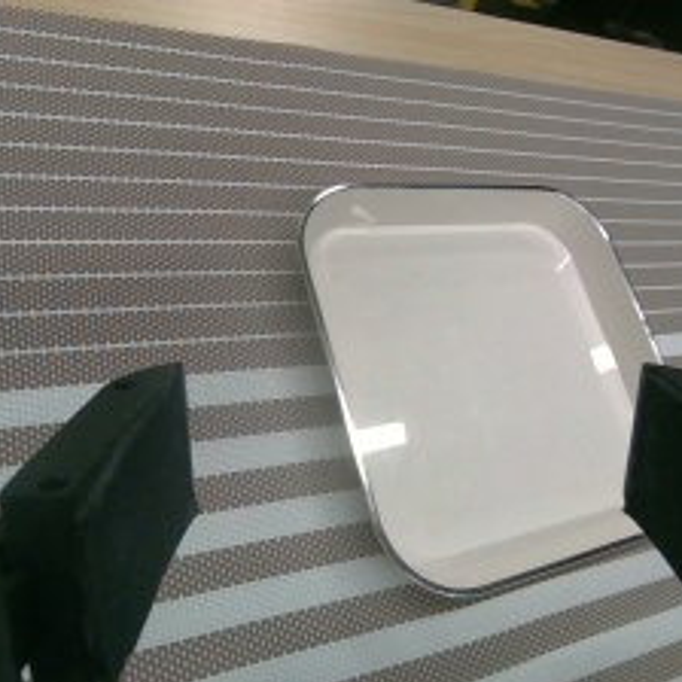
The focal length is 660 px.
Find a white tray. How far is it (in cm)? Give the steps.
Position in the image: (488, 342)
Edge pixels: (448, 190), (547, 563)
Size in pixels = √((547 - 448)² + (563 - 190)²) = 386 px
True size ≈ 15.2 cm
Distance = focal length · true size / size in pixels = 660 · 15.2 / 386 = 26.0 cm
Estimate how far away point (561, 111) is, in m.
0.353
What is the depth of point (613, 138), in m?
0.362
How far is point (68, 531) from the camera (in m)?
0.066
